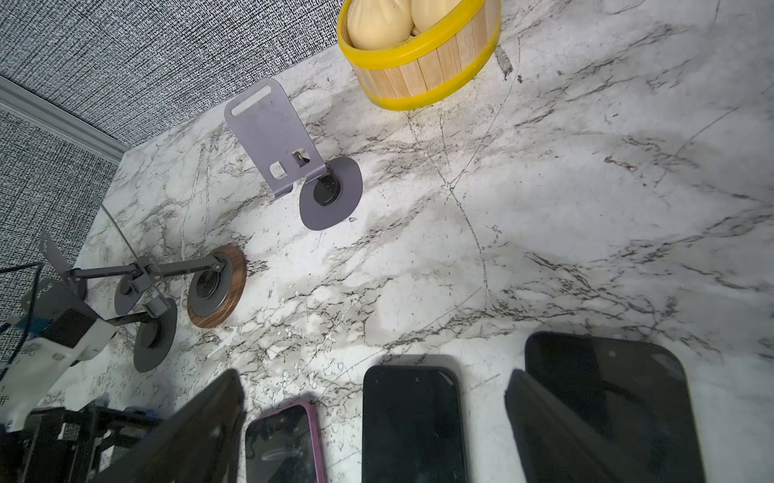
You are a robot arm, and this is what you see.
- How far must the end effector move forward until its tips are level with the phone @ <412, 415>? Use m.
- I'd say 0.053 m.
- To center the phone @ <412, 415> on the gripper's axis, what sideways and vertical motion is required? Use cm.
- Move the gripper 2.4 cm to the right and 10.0 cm down.
